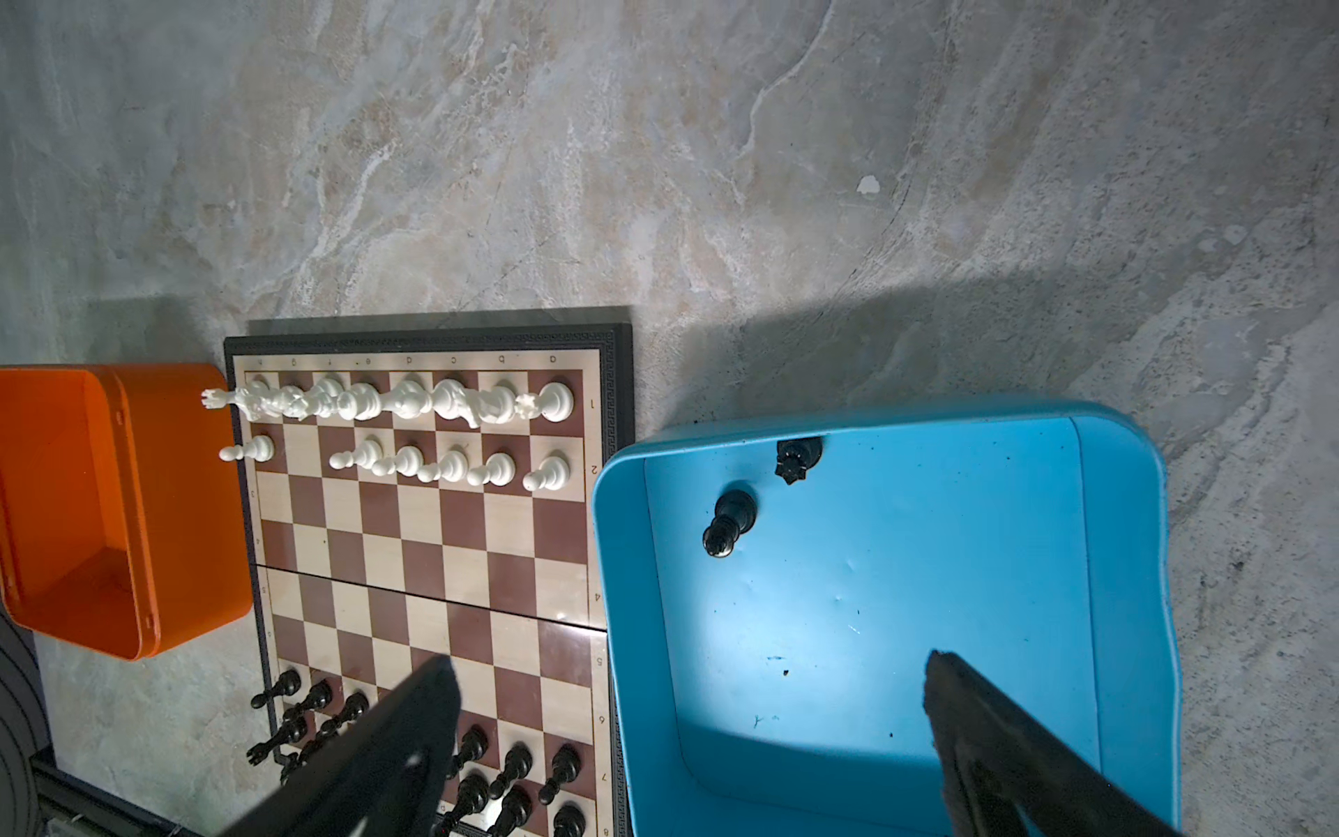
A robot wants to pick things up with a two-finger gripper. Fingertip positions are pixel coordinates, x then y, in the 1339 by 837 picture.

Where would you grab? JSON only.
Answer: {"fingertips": [[513, 476], [593, 469]]}

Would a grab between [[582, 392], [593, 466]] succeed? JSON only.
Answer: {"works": false, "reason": "misses"}

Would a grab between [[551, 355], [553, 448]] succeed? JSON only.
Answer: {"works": true}

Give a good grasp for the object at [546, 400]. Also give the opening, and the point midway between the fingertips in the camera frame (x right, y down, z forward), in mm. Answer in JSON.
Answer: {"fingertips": [[552, 438], [552, 366]], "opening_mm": 33, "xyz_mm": [-66, -4, 230]}

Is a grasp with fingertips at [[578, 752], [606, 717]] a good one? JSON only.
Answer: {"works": false, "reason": "misses"}

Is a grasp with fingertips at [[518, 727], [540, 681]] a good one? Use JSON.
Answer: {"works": false, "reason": "misses"}

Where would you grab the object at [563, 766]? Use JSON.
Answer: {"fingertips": [[527, 725], [602, 811]]}

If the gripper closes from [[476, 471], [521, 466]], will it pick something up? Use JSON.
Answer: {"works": true}

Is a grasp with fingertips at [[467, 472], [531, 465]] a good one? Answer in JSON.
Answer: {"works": true}

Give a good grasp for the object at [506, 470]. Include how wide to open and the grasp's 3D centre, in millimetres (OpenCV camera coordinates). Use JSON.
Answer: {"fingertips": [[470, 464], [527, 467]], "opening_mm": 35, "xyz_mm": [-99, 26, 245]}

